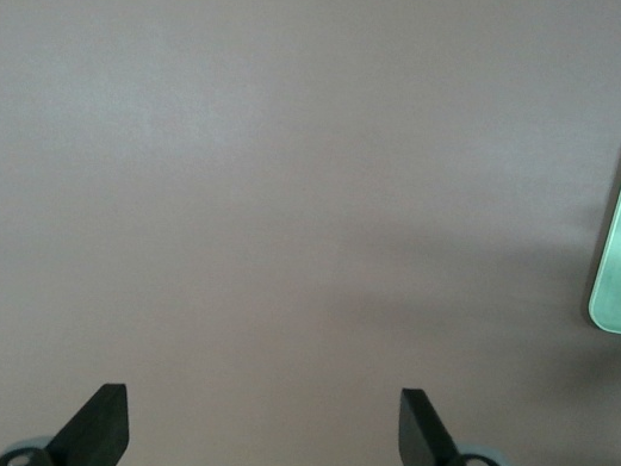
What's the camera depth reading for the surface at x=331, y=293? 60.6 centimetres
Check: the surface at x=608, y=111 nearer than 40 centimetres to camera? Nope
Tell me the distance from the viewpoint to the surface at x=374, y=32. 56.6 centimetres
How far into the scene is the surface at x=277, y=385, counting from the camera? 62.1 centimetres
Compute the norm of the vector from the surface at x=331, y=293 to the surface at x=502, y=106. 31.7 centimetres
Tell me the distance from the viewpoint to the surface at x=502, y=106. 58.2 centimetres
